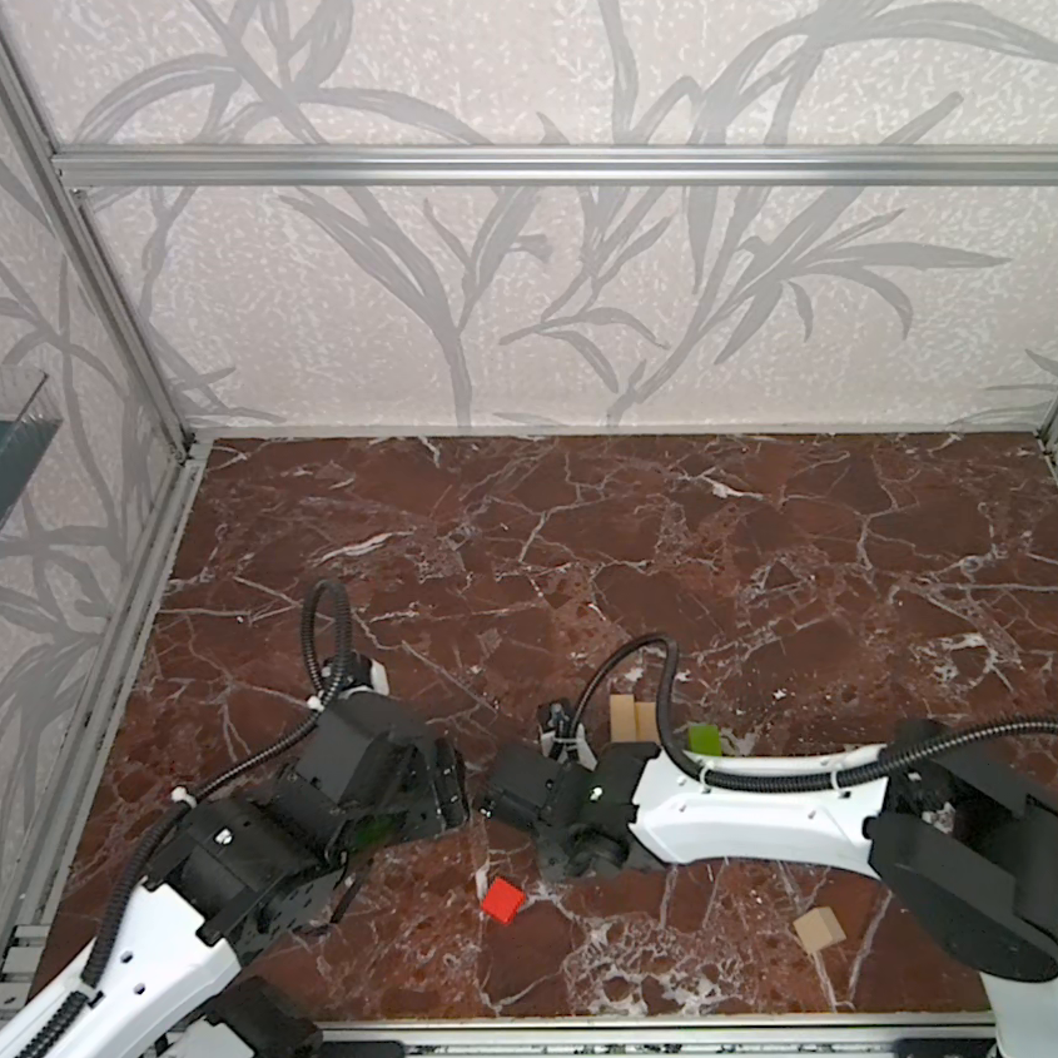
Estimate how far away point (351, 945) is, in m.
0.83
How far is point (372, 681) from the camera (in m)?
0.72
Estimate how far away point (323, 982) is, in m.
0.81
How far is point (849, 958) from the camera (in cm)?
82.2
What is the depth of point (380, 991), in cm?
80.7
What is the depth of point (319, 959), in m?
0.82
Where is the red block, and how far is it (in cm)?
(502, 899), 84.9 cm
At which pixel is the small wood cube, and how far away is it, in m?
(820, 929), 0.826 m
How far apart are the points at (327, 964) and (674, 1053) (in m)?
0.31
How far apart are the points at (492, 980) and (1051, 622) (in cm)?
72.3
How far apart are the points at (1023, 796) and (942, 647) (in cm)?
54.7
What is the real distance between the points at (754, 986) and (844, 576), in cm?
47.4
